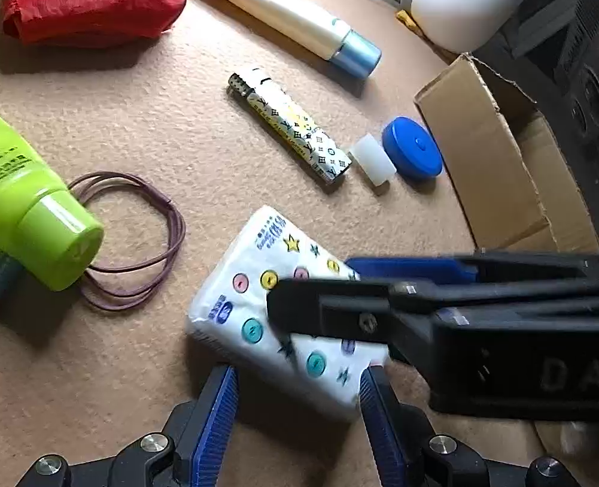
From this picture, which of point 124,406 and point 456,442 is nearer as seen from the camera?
point 456,442

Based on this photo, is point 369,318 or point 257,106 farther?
point 257,106

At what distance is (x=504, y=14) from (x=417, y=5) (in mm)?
108

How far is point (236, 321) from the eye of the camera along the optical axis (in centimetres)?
11.4

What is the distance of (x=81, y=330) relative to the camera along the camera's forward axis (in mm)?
109

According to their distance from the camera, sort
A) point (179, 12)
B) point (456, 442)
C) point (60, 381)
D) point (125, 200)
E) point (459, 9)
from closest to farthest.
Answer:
point (456, 442) → point (60, 381) → point (125, 200) → point (179, 12) → point (459, 9)

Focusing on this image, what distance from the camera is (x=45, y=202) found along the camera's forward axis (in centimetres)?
9.2

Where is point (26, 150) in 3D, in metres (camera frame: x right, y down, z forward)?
(-0.100, -0.037, 0.105)

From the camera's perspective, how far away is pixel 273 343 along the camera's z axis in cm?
11.8

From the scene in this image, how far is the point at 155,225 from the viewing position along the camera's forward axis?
0.139 m

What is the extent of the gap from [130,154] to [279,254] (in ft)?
0.262

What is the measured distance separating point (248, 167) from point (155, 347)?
9.4cm

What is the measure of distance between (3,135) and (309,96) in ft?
0.567

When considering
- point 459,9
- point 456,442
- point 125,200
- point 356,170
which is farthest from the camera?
point 459,9

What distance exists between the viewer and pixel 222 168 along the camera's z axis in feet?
0.543

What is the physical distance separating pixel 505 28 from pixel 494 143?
0.805 meters

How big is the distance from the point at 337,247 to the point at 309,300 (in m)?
0.077

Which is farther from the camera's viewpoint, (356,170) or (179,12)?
(356,170)

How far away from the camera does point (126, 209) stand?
0.443 feet

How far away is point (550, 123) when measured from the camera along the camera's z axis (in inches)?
26.58

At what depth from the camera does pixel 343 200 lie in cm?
19.7

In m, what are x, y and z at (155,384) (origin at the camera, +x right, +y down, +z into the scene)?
(-0.051, 0.048, 0.115)

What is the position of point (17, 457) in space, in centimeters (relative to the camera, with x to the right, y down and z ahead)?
(-9.4, 6.7, 7.9)
